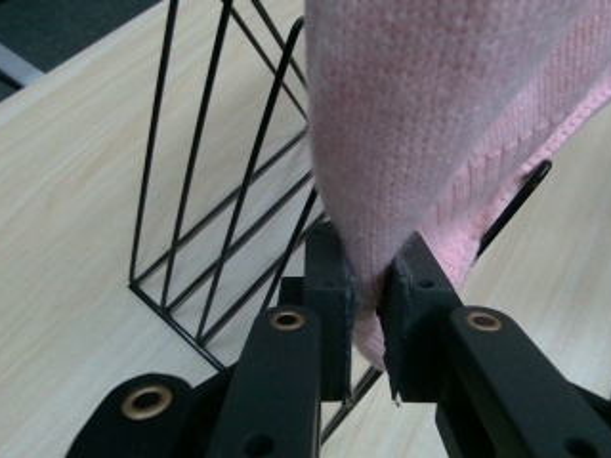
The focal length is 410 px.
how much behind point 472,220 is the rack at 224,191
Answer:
My estimate is 18.0 cm.
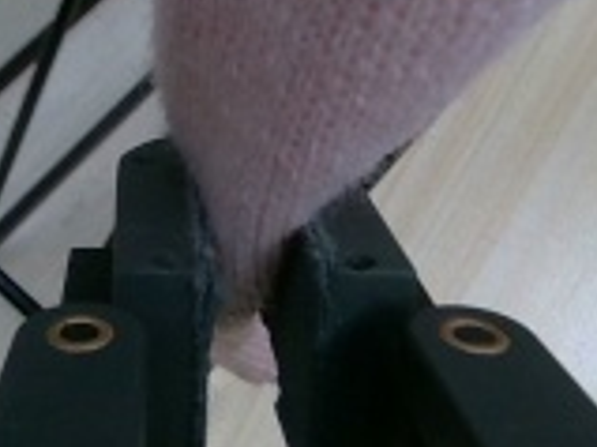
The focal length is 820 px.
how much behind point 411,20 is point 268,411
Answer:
My estimate is 14.3 cm.
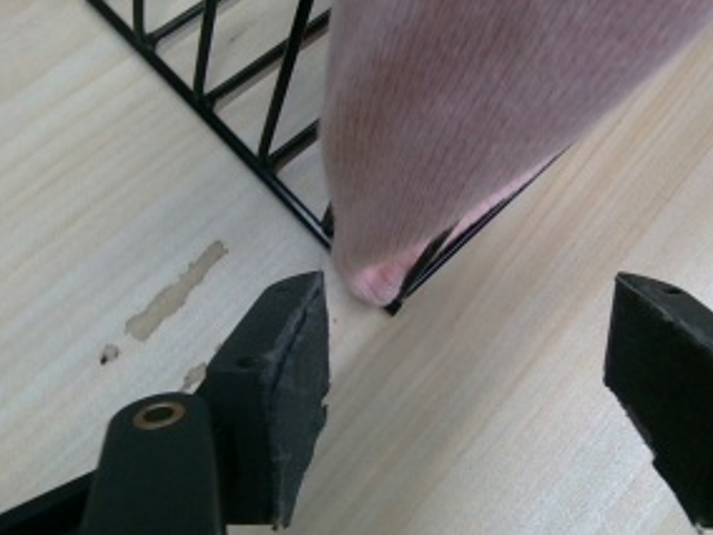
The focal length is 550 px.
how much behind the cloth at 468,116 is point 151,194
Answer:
My estimate is 10.4 cm.
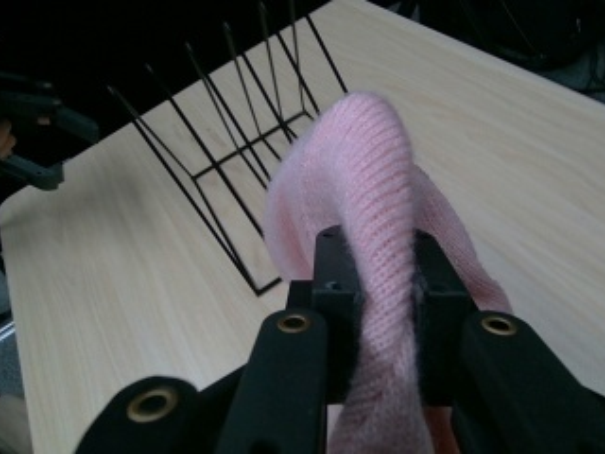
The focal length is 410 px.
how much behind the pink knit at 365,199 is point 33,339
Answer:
My estimate is 33.5 cm.
